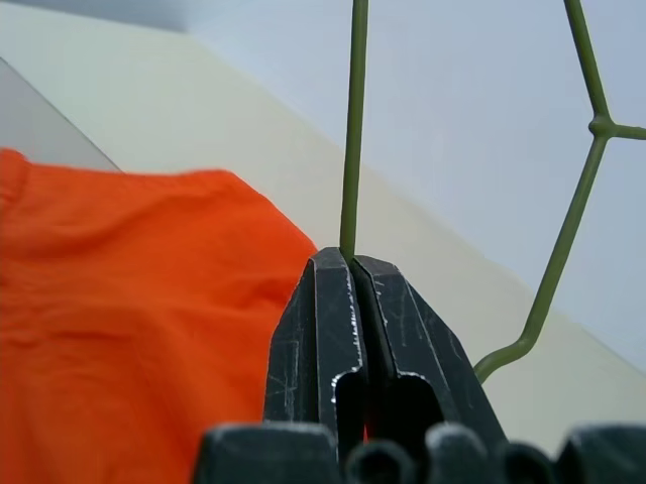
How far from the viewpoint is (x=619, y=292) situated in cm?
49.9

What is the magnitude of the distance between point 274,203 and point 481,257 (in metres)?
0.324

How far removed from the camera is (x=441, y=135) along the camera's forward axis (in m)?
0.577

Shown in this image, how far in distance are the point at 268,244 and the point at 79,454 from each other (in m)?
0.210

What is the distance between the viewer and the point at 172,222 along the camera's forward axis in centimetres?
32.8

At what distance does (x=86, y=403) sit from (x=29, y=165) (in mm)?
210

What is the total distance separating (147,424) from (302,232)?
23.3 centimetres

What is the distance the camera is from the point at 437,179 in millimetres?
593

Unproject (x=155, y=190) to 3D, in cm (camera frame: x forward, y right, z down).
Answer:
(34.5, -14.2, -4.5)

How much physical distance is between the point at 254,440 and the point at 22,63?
57.0cm

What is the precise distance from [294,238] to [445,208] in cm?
30.9

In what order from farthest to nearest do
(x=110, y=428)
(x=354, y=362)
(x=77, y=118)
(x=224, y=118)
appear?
(x=224, y=118) > (x=77, y=118) > (x=110, y=428) > (x=354, y=362)

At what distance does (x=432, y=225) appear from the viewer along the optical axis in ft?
1.972

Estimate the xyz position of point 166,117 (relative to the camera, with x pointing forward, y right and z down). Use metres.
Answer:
(0.498, -0.192, -0.157)

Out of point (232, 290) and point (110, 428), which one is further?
point (232, 290)

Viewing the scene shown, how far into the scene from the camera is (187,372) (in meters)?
0.219

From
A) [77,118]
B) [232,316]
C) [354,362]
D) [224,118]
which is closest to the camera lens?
[354,362]

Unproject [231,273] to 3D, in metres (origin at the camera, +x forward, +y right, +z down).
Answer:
(0.310, -0.068, 0.025)

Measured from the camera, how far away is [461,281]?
512 mm

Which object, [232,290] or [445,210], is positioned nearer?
[232,290]

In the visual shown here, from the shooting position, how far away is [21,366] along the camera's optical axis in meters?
0.194

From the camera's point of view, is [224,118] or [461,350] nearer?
[461,350]

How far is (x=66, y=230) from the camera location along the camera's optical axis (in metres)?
0.269
